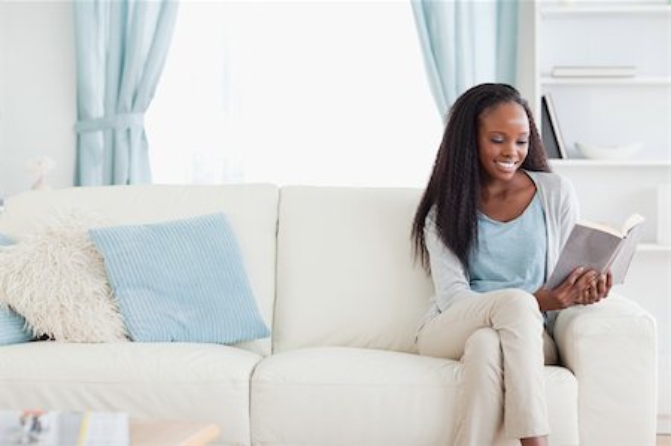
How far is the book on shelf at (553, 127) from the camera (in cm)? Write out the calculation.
Edge pixels: (542, 95), (559, 159)
Actual size: about 26.3 cm
Size in the image = sqrt((559 - 542)^2 + (159 - 95)^2) = 66 px
Focal length: about 1130 px
Distance from the camera = focal length * actual size / size in the image = 1130 * 26.3 / 66 = 450.3 cm
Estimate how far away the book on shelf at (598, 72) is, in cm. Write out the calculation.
Edge pixels: (551, 71), (636, 71)
Actual size: about 33.4 cm
Size in the image = 636 - 551 = 85 px
Distance from the camera = focal length * actual size / size in the image = 1130 * 33.4 / 85 = 444.0 cm
